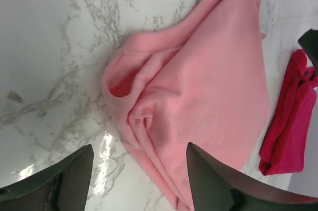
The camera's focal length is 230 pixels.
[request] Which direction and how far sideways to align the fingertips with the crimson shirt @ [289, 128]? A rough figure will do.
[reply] right 27 centimeters
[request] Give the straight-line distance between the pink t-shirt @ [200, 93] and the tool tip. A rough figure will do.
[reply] 10 centimeters
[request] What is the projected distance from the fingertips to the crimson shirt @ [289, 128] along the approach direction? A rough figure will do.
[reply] 17 centimeters
